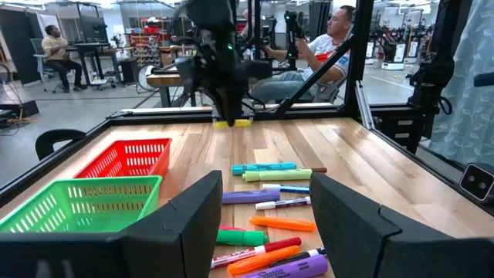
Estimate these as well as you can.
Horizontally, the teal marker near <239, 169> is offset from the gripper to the left.
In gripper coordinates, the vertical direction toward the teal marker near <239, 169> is down.
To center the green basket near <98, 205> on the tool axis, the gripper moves 0.226 meters to the left and 0.151 meters down.
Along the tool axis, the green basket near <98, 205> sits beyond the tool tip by 0.207 meters.
